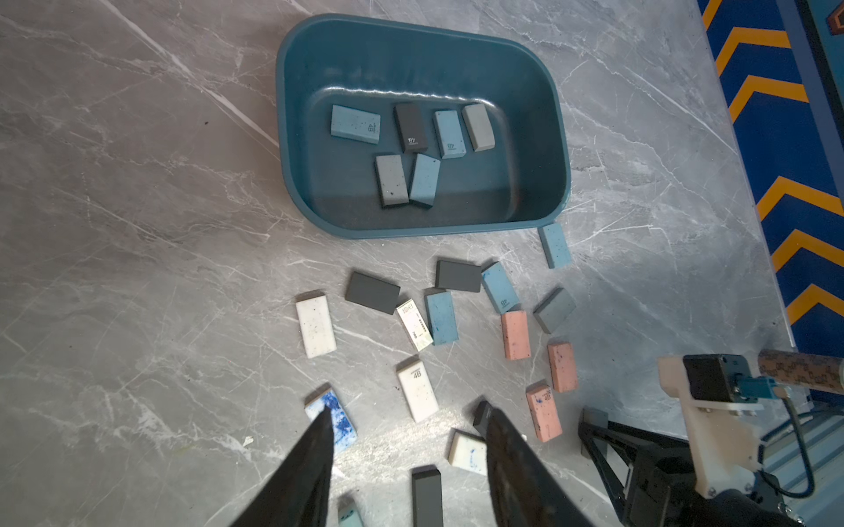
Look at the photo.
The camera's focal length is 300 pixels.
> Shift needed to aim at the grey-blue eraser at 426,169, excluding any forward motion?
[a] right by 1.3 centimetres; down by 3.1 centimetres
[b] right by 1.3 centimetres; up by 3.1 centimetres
b
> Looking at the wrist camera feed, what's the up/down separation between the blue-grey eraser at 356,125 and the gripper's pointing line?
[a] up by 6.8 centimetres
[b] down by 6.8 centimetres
a
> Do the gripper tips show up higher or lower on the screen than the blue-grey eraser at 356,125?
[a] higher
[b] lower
b
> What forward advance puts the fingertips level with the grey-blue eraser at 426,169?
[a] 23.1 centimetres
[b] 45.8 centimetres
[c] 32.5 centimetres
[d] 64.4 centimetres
a
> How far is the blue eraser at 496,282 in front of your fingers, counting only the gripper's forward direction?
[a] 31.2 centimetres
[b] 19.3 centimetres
b
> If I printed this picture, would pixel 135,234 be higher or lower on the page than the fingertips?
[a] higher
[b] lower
a
